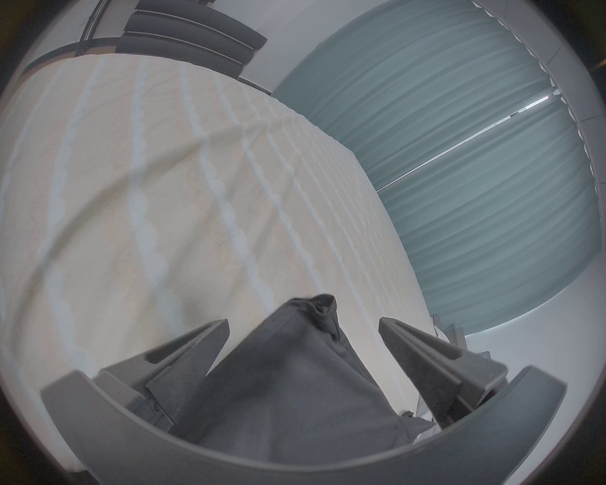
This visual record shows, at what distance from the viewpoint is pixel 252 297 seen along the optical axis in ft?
0.452

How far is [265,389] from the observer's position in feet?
0.332

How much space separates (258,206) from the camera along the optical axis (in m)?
0.186

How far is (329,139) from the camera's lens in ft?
2.166

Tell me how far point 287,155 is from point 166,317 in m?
0.306

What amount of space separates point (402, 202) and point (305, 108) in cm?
132.9

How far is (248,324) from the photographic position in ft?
0.409

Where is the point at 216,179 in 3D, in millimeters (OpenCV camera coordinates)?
(-90, -66, 155)

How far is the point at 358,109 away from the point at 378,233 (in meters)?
1.277

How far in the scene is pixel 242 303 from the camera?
5.07 inches

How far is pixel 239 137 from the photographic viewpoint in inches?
8.22

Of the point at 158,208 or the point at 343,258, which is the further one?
the point at 343,258

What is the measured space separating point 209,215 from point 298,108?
191.0 cm

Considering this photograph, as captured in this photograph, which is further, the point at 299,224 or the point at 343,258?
the point at 343,258

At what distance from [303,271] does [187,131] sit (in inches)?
8.71

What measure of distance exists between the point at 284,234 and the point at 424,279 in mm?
1535

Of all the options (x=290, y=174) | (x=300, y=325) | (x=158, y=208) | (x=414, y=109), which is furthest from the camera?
(x=414, y=109)

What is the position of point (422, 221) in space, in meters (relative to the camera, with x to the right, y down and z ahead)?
(0.961, -0.170, 1.118)

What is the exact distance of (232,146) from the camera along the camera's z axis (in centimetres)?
19.1

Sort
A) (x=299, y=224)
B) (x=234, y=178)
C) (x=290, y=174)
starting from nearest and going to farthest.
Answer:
(x=234, y=178) < (x=299, y=224) < (x=290, y=174)

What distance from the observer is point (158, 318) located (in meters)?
0.079

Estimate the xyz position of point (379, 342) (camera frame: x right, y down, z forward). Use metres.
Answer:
(0.148, 0.192, 0.267)

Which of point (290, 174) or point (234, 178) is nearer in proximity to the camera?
point (234, 178)
